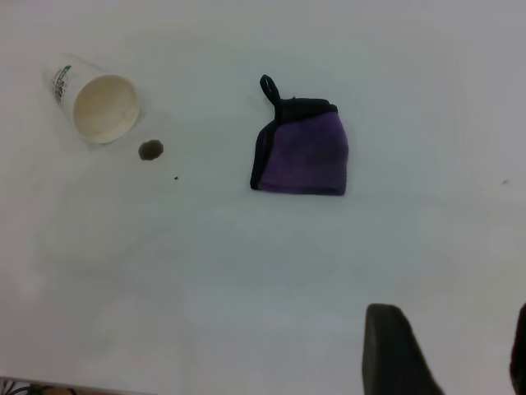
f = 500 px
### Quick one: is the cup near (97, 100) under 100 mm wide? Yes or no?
Yes.

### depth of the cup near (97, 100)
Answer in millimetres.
Roughly 631 mm.

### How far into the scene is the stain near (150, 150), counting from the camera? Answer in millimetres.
Roughly 616 mm.

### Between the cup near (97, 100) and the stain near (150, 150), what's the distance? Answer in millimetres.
Roughly 95 mm.

